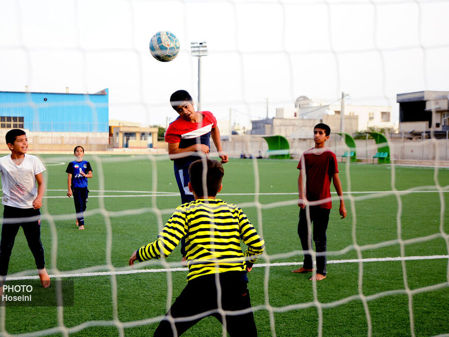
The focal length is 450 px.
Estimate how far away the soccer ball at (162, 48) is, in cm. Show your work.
Edges: (164, 30), (164, 62)
Real size ≈ 31.3 cm
Apparent size = 62 - 30 = 32 px
Distance from the camera = focal length × real size / apparent size = 450 × 31.3 / 32 = 440.2 cm
